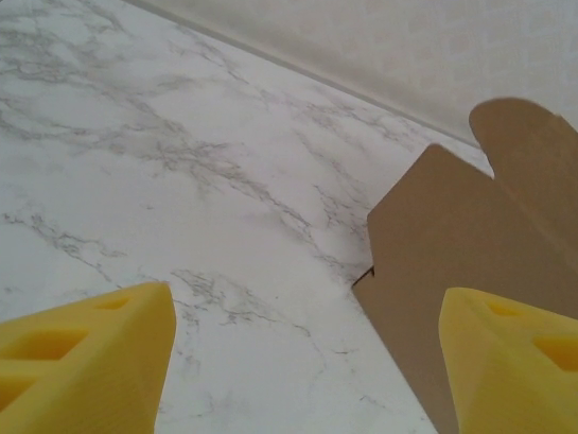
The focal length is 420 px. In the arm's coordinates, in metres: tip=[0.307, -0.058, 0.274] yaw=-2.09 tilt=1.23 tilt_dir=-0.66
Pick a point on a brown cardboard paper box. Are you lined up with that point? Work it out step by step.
Brown cardboard paper box: pixel (449, 238)
Where the gripper would land if it went straight down: below the picture
Gap right in the picture ≈ 0.150 m
Gap up in the picture ≈ 0.116 m
Picture right, in the arm's axes = (cos(yaw), sin(yaw)) = (cos(-2.09), sin(-2.09)) = (-0.496, -0.868)
Picture up, in the arm's axes = (-sin(yaw), cos(yaw)) = (0.868, -0.496)
Move = gap right × picture right + gap up × picture up = 0.150 × (-0.496, -0.868) + 0.116 × (0.868, -0.496) = (0.026, -0.188) m
New position = tip + move = (0.307, -0.058) + (0.026, -0.188) = (0.333, -0.246) m
Distance to move = √(0.026² + (-0.188)²) = 0.190 m
Lined up (within 0.02 m)? 0.190 ≥ 0.02, so no
